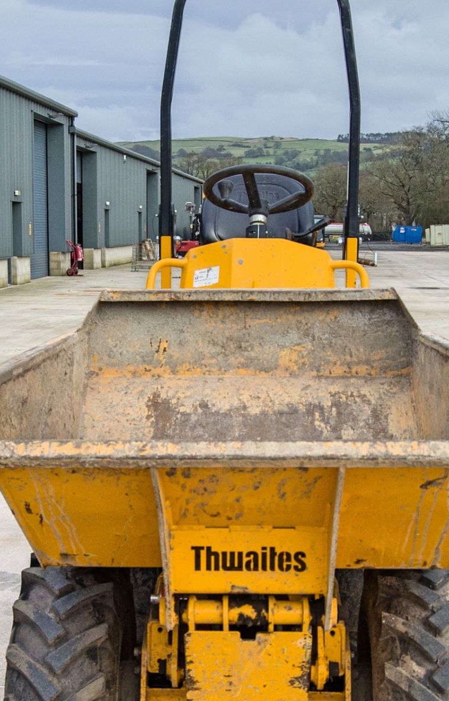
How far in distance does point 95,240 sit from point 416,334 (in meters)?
34.9

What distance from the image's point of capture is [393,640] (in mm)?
2906

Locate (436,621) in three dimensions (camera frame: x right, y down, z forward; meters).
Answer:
(0.59, 0.76, 2.88)

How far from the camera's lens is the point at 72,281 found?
30903 millimetres

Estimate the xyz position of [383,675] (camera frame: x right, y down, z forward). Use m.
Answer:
(0.45, 0.92, 2.90)

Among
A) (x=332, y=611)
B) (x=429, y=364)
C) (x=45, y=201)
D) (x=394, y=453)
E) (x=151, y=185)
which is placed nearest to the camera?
(x=394, y=453)

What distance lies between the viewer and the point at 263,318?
4388 mm

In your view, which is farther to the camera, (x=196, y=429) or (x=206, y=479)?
(x=196, y=429)

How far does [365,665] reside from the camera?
315 cm

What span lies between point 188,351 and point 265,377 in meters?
0.34

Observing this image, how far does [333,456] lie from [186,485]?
1.25ft

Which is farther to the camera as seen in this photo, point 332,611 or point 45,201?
point 45,201

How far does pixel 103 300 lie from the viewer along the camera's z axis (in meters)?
4.29

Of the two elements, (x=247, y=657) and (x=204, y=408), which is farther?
(x=204, y=408)

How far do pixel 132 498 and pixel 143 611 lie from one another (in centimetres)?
130

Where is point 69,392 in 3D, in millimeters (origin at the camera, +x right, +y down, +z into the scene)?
(-584, 159, 3949)

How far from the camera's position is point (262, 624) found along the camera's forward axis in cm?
273

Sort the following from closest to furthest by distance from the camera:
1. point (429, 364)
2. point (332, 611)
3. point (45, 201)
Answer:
point (332, 611) < point (429, 364) < point (45, 201)

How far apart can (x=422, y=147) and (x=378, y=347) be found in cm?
6497

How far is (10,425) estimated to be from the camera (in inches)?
121

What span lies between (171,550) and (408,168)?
6637 cm

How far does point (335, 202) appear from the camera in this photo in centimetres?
5415

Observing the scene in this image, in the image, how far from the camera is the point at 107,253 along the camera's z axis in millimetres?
40059
